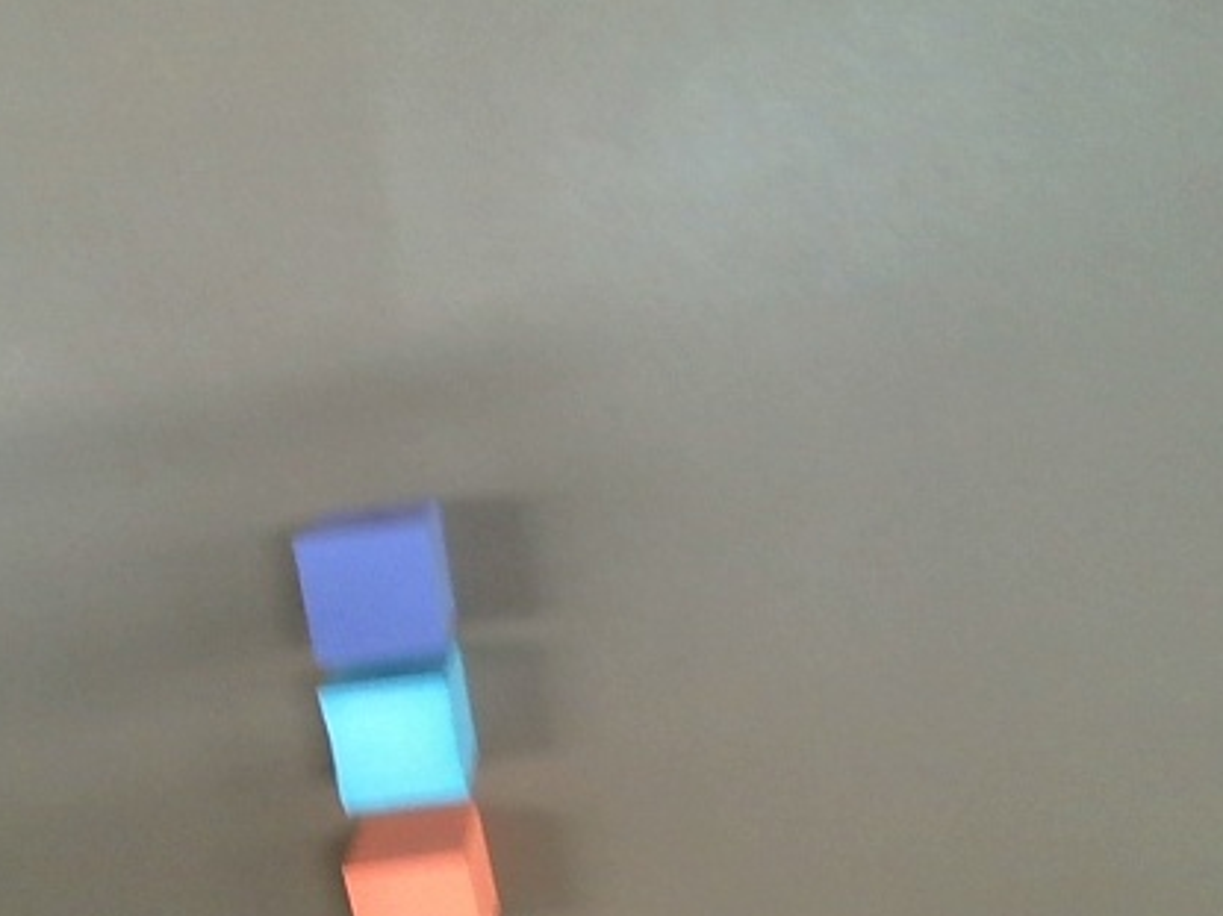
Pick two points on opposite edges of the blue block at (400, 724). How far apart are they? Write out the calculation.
True size ≈ 6.7 cm
Edge pixels: (389, 671), (417, 804)
Size in pixels = √((417 - 389)² + (804 - 671)²) = 136 px
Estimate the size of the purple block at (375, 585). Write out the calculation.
True size ≈ 7.0 cm
Edge pixels: (366, 512), (385, 664)
Size in pixels = √((385 - 366)² + (664 - 512)²) = 153 px
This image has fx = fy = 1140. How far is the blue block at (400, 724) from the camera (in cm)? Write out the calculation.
Depth = focal length · true size / size in pixels = 1140 · 6.7 / 136 = 56.2 cm
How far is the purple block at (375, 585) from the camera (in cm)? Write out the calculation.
Depth = focal length · true size / size in pixels = 1140 · 7.0 / 153 = 52.2 cm
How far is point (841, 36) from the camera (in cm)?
49.3
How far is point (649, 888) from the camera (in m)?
0.609
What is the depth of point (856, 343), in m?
0.525
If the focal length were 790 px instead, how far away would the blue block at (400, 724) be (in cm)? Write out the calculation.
Depth = focal length · true size / size in pixels = 790 · 6.7 / 136 = 38.9 cm
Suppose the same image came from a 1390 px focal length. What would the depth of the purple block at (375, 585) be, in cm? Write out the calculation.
Depth = focal length · true size / size in pixels = 1390 · 7.0 / 153 = 63.6 cm
